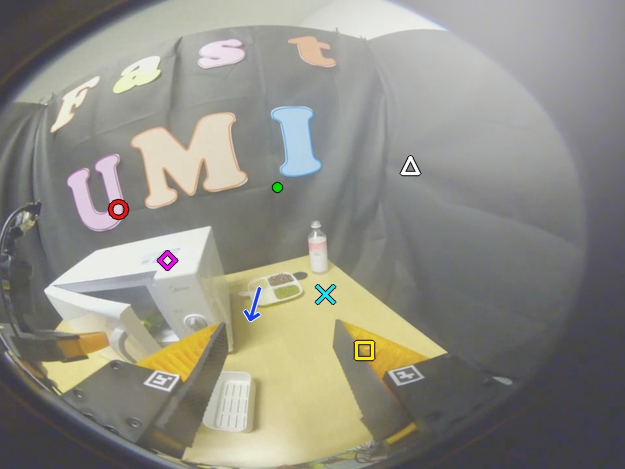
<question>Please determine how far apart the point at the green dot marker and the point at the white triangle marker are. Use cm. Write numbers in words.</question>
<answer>fifty-two centimetres</answer>
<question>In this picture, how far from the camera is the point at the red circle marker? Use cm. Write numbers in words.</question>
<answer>forty-eight centimetres</answer>
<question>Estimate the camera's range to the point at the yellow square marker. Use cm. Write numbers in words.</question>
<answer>ten centimetres</answer>
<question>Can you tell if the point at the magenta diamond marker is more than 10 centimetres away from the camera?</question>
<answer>yep</answer>
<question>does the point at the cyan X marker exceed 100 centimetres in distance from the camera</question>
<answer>nope</answer>
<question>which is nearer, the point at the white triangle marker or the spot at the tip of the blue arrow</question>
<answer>the spot at the tip of the blue arrow</answer>
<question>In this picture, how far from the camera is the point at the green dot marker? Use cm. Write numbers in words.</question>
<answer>sixty-nine centimetres</answer>
